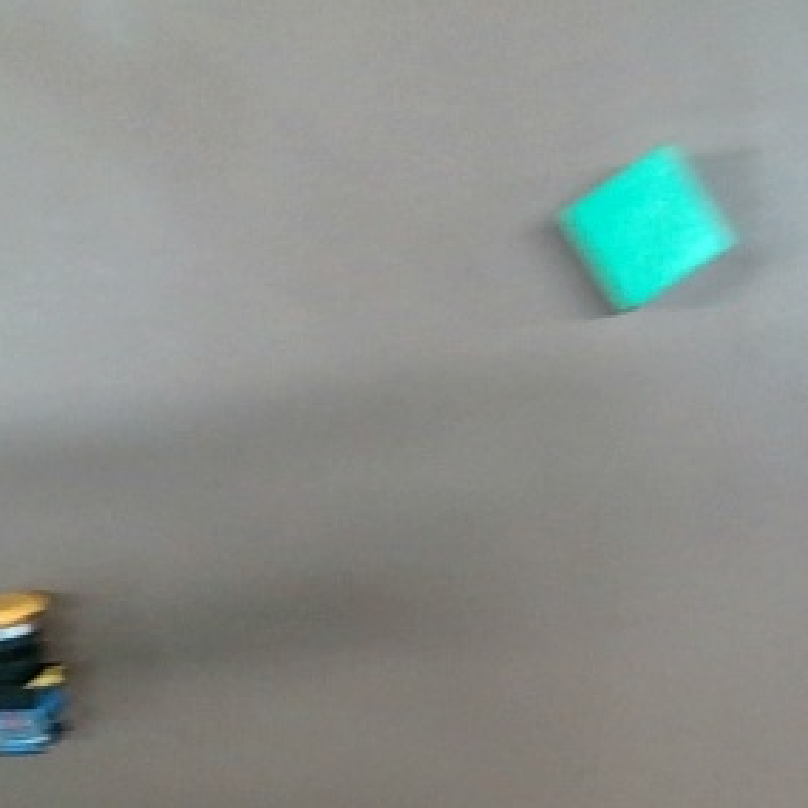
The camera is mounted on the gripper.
Q: Find the distance between the green cube at (647, 225) and the camera.
A: Roughly 0.444 meters from the viewpoint.
Q: Teleop here, how wide is the green cube at (647, 225) so I can set the jaws?
A: I'd say 0.055 meters.
